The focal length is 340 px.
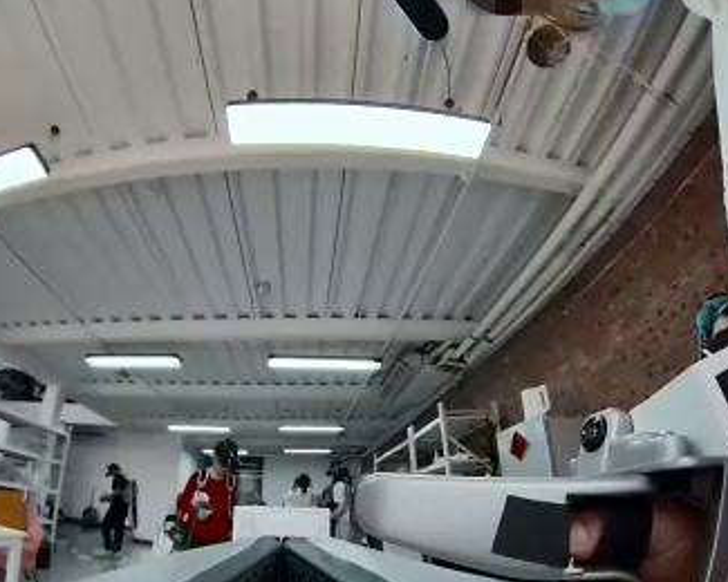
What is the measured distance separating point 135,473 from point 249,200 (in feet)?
15.248

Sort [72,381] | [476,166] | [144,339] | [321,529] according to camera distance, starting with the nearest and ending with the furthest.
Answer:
[321,529] → [476,166] → [144,339] → [72,381]

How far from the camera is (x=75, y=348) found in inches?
122.73

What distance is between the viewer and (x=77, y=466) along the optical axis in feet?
12.112

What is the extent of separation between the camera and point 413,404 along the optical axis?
5133 mm

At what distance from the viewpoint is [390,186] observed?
2.248 meters

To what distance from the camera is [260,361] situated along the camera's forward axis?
4067 mm

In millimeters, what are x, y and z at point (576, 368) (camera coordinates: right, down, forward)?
(1610, 499, 2409)

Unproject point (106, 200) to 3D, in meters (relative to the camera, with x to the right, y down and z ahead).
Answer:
(-1.664, -0.707, 1.888)

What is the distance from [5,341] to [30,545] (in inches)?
95.76

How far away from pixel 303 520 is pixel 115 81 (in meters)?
2.345

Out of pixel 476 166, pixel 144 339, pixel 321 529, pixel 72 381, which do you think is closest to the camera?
pixel 321 529

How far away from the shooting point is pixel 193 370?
4.138 metres

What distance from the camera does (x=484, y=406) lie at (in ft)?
11.649

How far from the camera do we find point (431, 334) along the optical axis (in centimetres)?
356.7

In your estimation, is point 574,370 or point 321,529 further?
point 574,370

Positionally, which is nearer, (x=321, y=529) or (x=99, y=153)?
(x=321, y=529)

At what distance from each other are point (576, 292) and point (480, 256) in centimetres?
79.2

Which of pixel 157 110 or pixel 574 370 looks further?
pixel 574 370

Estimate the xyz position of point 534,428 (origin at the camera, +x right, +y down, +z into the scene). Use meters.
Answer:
(1.087, 0.791, 1.956)

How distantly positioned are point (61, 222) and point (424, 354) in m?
3.828

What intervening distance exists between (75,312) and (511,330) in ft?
14.259

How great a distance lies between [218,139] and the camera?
172.6 cm
